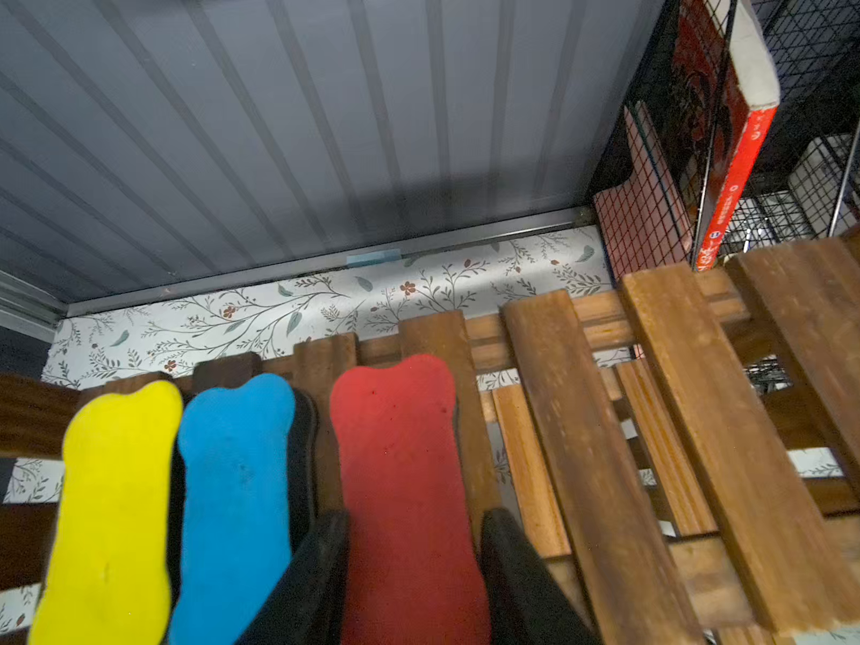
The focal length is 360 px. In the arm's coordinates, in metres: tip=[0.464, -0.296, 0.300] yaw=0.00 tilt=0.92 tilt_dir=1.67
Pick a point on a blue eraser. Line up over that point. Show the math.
Blue eraser: pixel (236, 491)
Where the gripper would land: (411, 526)
Offset right in the image ≈ -0.049 m
Offset up in the image ≈ 0.008 m
Image right, in the arm's axes = (cos(yaw), sin(yaw)) = (cos(0.00), sin(0.00)) = (1.000, 0.000)
Image up, in the arm's axes = (-sin(yaw), cos(yaw)) = (0.000, 1.000)
Move = offset right * image right + offset up * image up = -0.049 * (1.000, 0.000) + 0.008 * (0.000, 1.000) = (-0.049, 0.008) m
Goal = tip + move = (0.464, -0.296) + (-0.049, 0.008) = (0.415, -0.288) m
Length of the move = sqrt((-0.049)^2 + 0.008^2) = 0.050 m
Already lined up (within 0.02 m)? 0.050 >= 0.02, so no
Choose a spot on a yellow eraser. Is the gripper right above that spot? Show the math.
Yellow eraser: pixel (113, 502)
Where the gripper would land: (411, 526)
Offset right in the image ≈ -0.087 m
Offset up in the image ≈ 0.005 m
Image right, in the arm's axes = (cos(yaw), sin(yaw)) = (cos(0.00), sin(0.00)) = (1.000, 0.000)
Image up, in the arm's axes = (-sin(yaw), cos(yaw)) = (0.000, 1.000)
Move = offset right * image right + offset up * image up = -0.087 * (1.000, 0.000) + 0.005 * (0.000, 1.000) = (-0.087, 0.005) m
Goal = tip + move = (0.464, -0.296) + (-0.087, 0.005) = (0.377, -0.291) m
Length of the move = sqrt((-0.087)^2 + 0.005^2) = 0.087 m
Lined up (within 0.02 m)? 0.087 >= 0.02, so no
